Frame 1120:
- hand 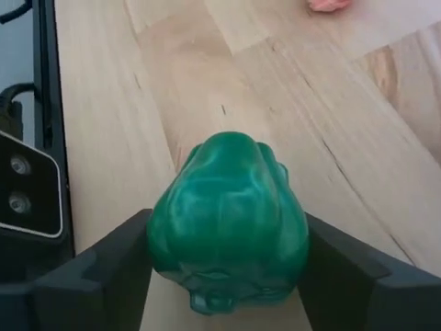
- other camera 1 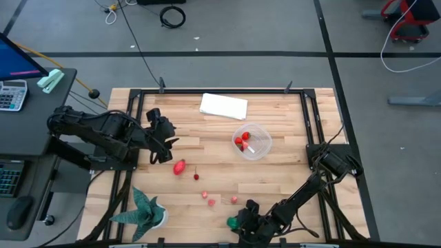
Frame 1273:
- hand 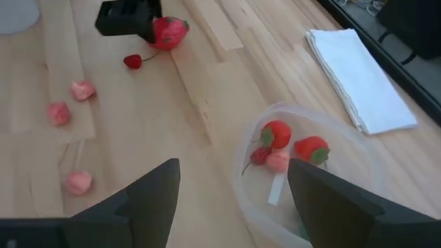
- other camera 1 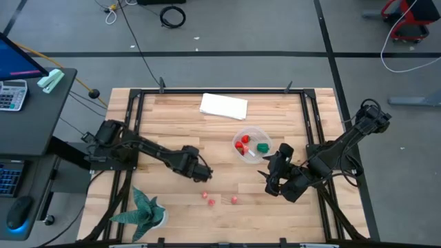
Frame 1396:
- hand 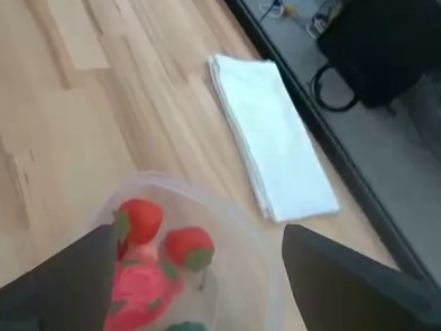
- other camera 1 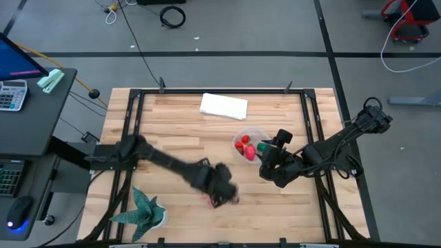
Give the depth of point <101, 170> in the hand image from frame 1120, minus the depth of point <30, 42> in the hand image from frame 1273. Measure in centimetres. -21.4
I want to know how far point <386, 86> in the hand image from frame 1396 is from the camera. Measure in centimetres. 229.8
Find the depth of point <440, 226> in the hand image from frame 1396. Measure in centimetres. 209.0
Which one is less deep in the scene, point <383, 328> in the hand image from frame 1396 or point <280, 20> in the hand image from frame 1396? point <383, 328> in the hand image from frame 1396
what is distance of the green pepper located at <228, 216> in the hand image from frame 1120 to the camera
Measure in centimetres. 7.1
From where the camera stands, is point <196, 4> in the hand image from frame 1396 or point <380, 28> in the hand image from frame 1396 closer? point <196, 4> in the hand image from frame 1396
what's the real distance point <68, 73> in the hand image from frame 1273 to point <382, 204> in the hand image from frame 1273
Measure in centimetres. 39.7
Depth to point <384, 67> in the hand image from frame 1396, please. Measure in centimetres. 226.0
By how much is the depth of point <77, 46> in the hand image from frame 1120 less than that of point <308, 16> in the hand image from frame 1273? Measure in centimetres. 32.8
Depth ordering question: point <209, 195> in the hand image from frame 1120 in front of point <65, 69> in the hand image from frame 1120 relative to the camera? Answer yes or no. yes
